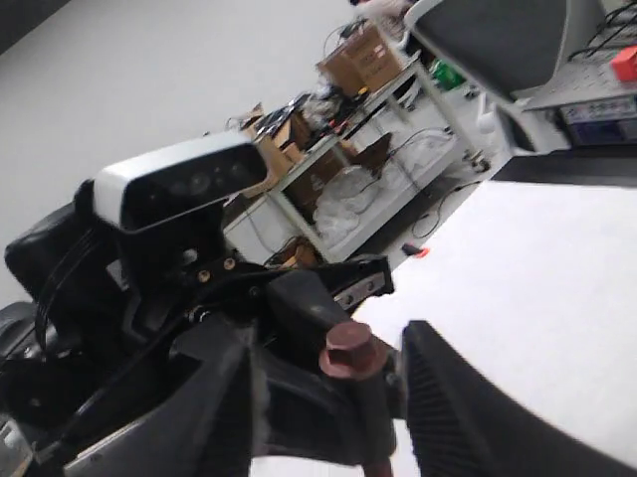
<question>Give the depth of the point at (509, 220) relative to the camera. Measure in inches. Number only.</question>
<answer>26.8</answer>
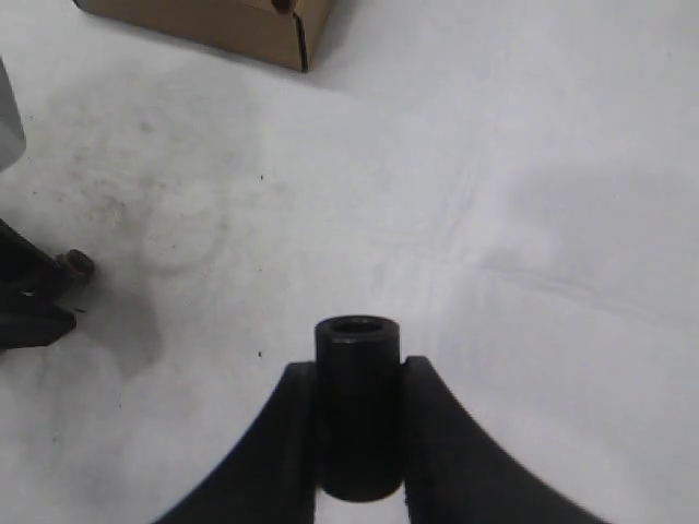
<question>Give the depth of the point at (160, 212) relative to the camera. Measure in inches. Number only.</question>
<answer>12.0</answer>
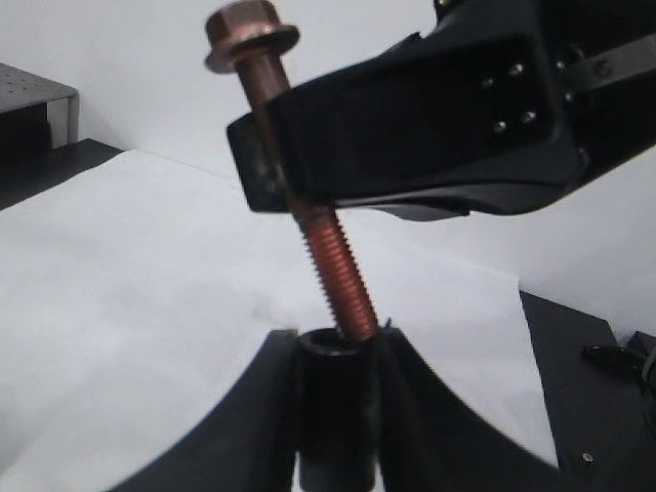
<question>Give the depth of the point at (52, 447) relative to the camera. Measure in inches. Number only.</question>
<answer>13.2</answer>
